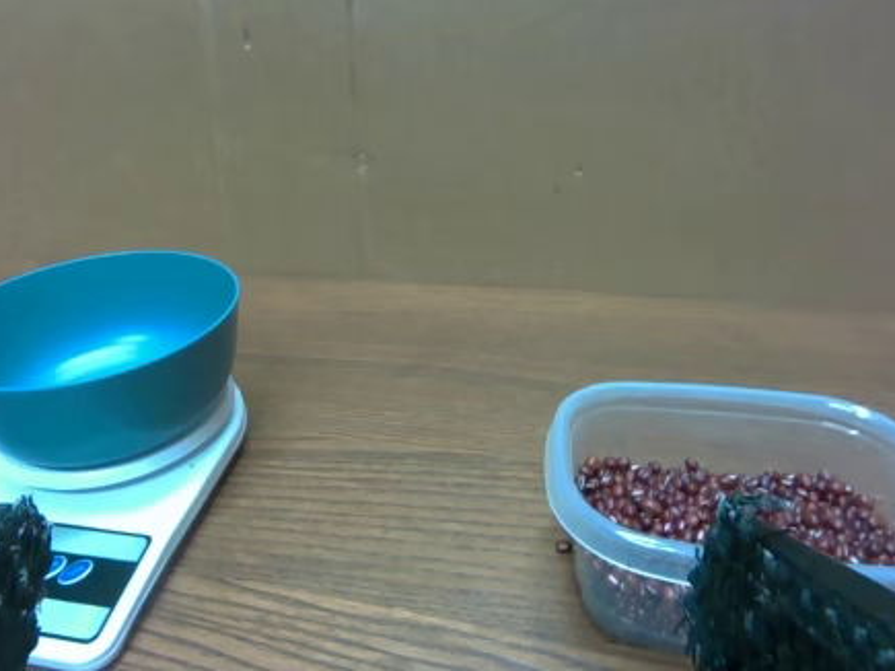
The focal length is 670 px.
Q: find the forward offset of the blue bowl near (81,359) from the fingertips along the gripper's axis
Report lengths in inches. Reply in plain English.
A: The along-axis distance from the fingertips to the blue bowl near (81,359) works out to 12.2 inches.
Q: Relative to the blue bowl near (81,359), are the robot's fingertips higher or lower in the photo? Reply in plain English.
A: In the photo, the robot's fingertips appear lower than the blue bowl near (81,359).
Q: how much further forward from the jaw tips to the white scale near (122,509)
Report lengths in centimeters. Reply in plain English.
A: The gripper's remaining advance to be level with the white scale near (122,509) is 19.2 centimeters.
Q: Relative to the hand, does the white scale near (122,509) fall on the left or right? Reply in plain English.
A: The lateral correction needed for the white scale near (122,509) is to the left.
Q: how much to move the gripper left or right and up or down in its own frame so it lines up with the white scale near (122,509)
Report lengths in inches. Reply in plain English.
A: The in-plane displacement from the gripper axis to the white scale near (122,509) amounts to 5.2 inches to the left and 6.6 inches down.
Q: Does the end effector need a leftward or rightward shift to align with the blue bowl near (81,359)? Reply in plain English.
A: In this image, the blue bowl near (81,359) sits on the gripper's left.
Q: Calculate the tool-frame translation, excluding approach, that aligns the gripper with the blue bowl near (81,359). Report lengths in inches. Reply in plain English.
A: The sideways and vertical offset from the gripper's axis to the blue bowl near (81,359) is 7.8 inches to the left and 5.8 inches down.
